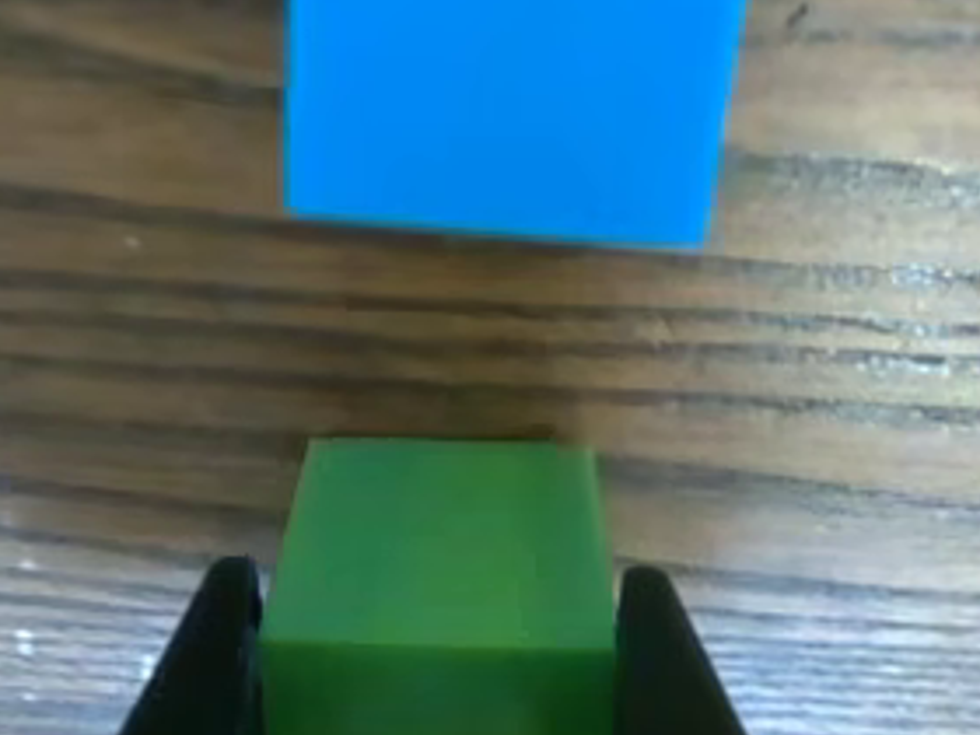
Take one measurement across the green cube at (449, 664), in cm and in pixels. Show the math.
Actual size ≈ 2.5 cm
Opposite edges: (260, 659), (610, 670)
Size in the image = √((610 - 260)² + (670 - 659)²) = 350 px
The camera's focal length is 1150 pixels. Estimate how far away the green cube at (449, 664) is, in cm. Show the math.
Distance from the camera = focal length · actual size / size in the image = 1150 · 2.5 / 350 = 8.2 cm
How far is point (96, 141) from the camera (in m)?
0.097
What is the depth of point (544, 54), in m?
0.072
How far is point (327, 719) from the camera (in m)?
0.075
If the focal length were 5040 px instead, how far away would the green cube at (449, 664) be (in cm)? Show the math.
Distance from the camera = focal length · actual size / size in the image = 5040 · 2.5 / 350 = 36.0 cm
